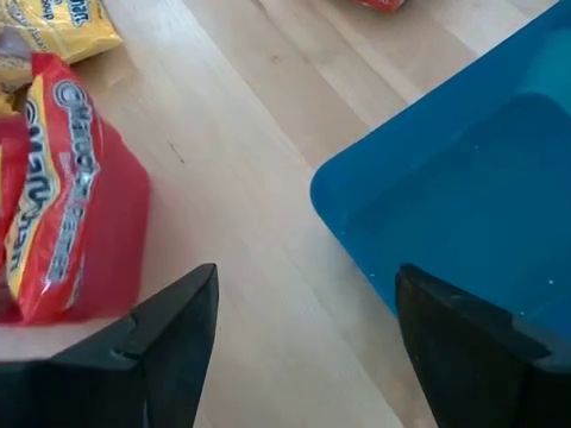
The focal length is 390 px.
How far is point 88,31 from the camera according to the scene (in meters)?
0.31

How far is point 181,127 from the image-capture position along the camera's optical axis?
11.66 inches

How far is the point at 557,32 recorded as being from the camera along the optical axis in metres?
0.22

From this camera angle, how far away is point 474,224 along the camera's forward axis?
0.771 ft

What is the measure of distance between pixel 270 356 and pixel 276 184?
0.11 meters

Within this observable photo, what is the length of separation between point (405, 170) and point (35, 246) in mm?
209

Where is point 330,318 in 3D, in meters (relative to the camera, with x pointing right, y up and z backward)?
(0.027, -0.063, -0.233)

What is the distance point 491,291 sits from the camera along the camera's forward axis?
0.22m

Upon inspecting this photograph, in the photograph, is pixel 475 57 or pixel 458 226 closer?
pixel 458 226

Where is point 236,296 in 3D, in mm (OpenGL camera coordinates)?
(-32, -53, -247)

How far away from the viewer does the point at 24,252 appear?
0.560ft

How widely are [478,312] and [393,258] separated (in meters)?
0.16

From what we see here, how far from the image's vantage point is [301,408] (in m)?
0.22

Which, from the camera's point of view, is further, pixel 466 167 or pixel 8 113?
pixel 8 113

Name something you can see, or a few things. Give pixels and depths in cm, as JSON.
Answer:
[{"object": "teal tray", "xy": [518, 214], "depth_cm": 23.2}]

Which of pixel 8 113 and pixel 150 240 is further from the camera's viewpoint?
pixel 8 113

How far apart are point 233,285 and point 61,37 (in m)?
0.25

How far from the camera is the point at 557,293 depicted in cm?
21.5
